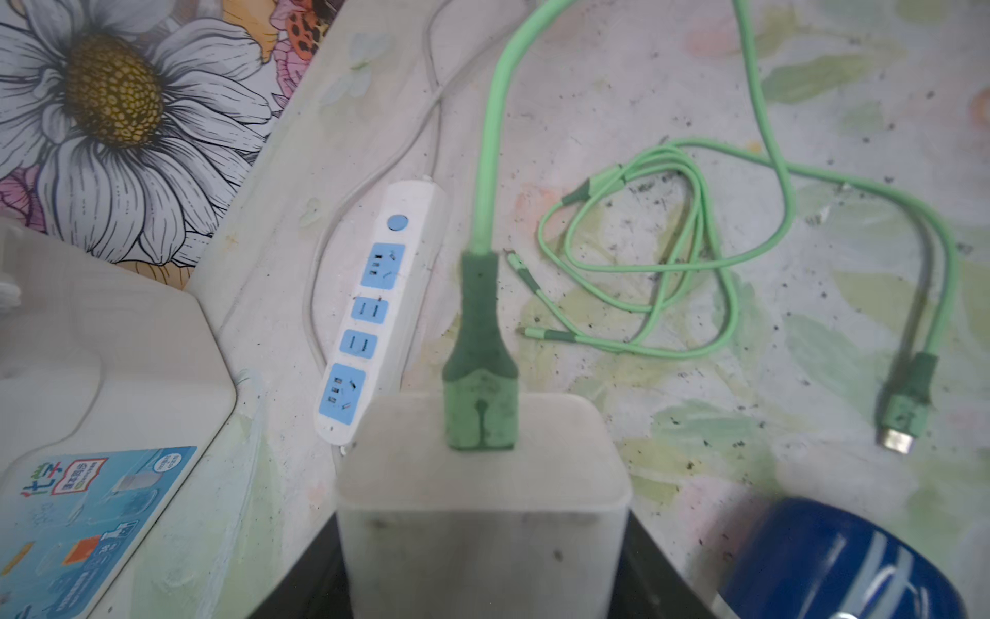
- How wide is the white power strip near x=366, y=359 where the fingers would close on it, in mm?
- 52 mm.
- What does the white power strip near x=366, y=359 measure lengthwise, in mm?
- 191 mm.
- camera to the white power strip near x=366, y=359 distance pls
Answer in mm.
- 245 mm.
